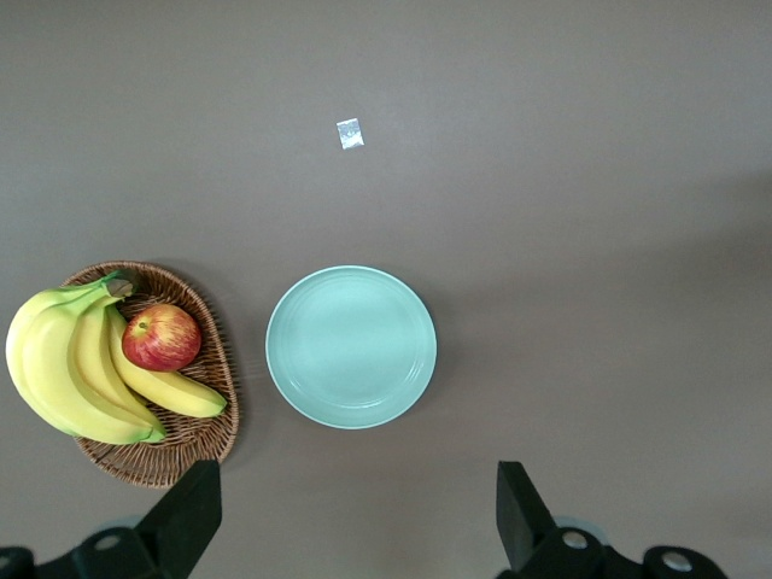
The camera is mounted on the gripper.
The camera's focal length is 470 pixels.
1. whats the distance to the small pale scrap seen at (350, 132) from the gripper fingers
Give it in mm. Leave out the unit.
431
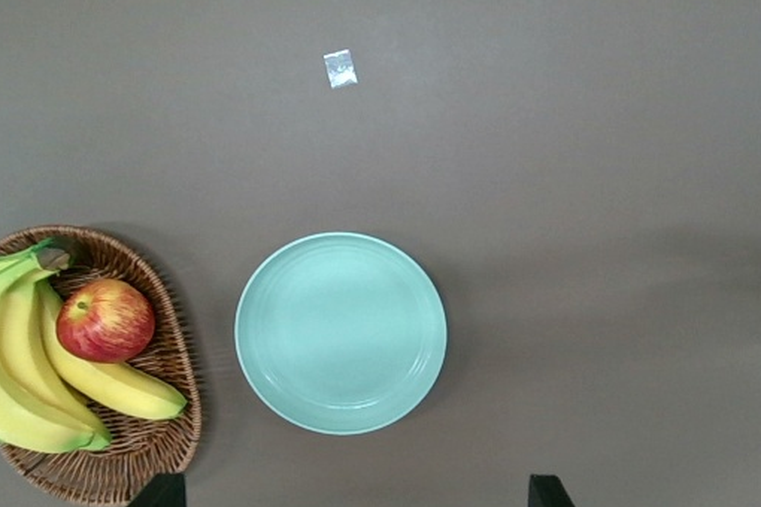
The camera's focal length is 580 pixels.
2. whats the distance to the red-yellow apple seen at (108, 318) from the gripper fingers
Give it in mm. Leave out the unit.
397
